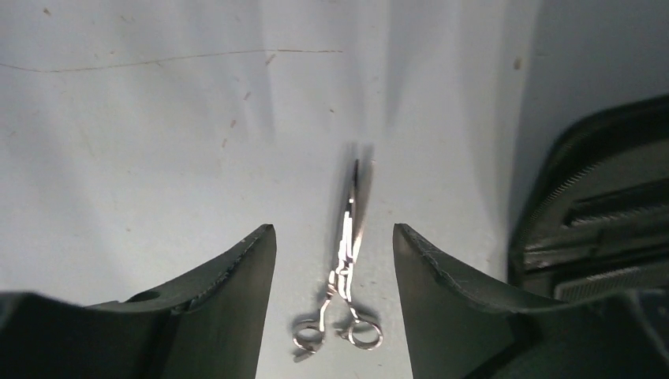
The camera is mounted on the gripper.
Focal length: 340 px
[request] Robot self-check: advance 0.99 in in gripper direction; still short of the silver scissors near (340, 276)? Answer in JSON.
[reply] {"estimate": false}
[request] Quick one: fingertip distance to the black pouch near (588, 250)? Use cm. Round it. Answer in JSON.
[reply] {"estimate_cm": 16}
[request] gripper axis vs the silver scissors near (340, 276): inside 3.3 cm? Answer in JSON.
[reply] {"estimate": false}
